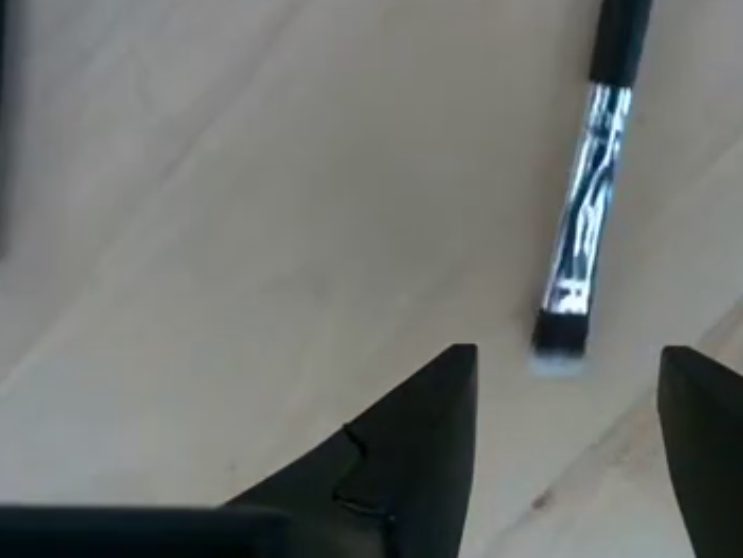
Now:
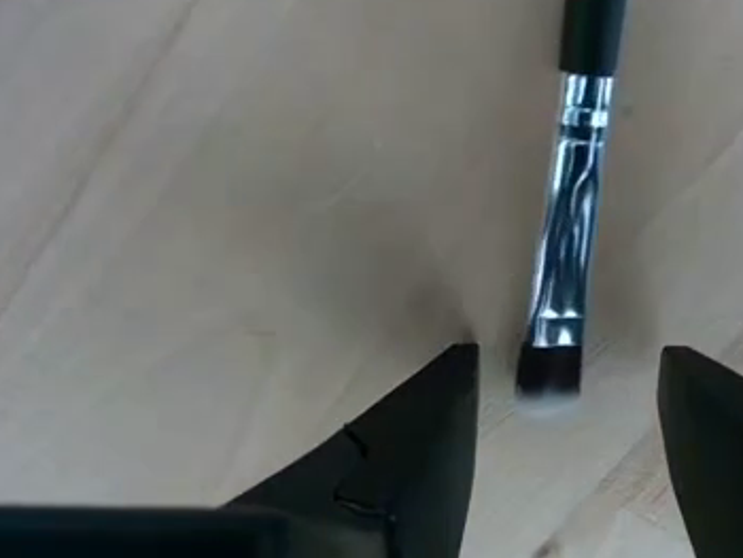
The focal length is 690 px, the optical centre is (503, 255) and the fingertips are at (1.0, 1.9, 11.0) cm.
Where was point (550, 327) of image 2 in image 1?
[564, 296]
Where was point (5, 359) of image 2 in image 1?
[102, 290]
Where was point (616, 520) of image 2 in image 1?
[608, 477]
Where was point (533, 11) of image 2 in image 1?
[569, 33]
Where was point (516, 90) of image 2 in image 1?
[548, 101]
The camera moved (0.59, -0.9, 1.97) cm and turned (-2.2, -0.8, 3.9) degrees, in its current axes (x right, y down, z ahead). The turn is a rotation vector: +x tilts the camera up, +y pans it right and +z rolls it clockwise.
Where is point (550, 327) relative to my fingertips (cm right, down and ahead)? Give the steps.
Same point in image 1: (564, 296)
Lens distortion: small
Without the rotation = (564, 296) rotated by (2.2, 0.8, -3.9) degrees = (575, 265)
Disparity in y = 265 - 327 = -62 px
Pixels from centre = 265 - 255 = 10 px
Depth = (focal length × move down - pixels from centre × move ahead) / disparity = (690 × (-0.9) - 10 × 1.97) / (-62) = (-621 - 19.7) / (-62) = -640.7 / (-62) = 10.3 cm
Right of the camera = (x - centre x) × depth / focal length = (550 - 503) × 10.3 / 690 = 0.7 cm
Down from the camera = (y - centre y) × depth / focal length = (327 - 255) × 10.3 / 690 = 1.1 cm
From the fingertips = (right, down, depth) - fingertips = (0.7, 1.1, 10.3) - (1.0, 1.9, 11.0) = (-0.3, -0.8, -0.7) cm
Would closing now pinch that exact spot? yes
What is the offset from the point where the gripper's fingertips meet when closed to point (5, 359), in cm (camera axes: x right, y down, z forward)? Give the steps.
Same point in image 1: (102, 290)
Lens distortion: small
Without the rotation = (102, 290) rotated by (2.2, 0.8, -3.9) degrees = (118, 290)
Disparity in x = 118 - 5 = 113 px
Pixels from centre = 118 - 503 = -385 px
Depth = (focal length × move right - pixels from centre × move ahead) / disparity = (690 × 0.59 - (-385) × 1.97) / 113 = (407.1 - (-758.45)) / 113 = 1165.55 / 113 = 10.3 cm
Right of the camera = (x - centre x) × depth / focal length = (5 - 503) × 10.3 / 690 = -7.4 cm
Down from the camera = (y - centre y) × depth / focal length = (359 - 255) × 10.3 / 690 = 1.6 cm
From the fingertips = (right, down, depth) - fingertips = (-7.4, 1.6, 10.3) - (1.0, 1.9, 11.0) = (-8.4, -0.3, -0.7) cm
Would closing now pinch that exact spot? no
